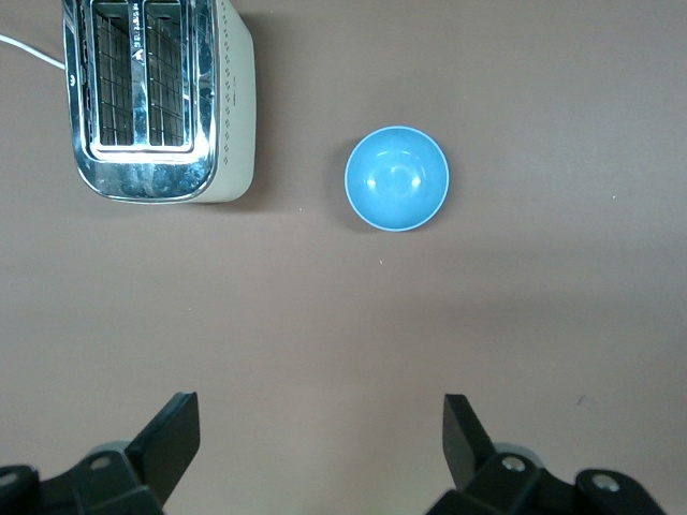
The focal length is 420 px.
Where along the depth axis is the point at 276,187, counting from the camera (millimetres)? Along the camera's viewing axis, the point at 276,187 is 599 millimetres out.
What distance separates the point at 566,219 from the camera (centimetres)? In this image, the depth of the point at 566,219 is roughly 59.0 centimetres.
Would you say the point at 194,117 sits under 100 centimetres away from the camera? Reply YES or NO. YES
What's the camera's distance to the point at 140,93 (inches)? Seen from the camera, the point at 140,93 lies at a depth of 17.4 inches.
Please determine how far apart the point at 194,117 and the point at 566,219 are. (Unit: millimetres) The segment joining the point at 194,117 and the point at 566,219 has a length of 506 millimetres.
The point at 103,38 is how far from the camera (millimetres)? From the lens, the point at 103,38 is about 441 millimetres away.
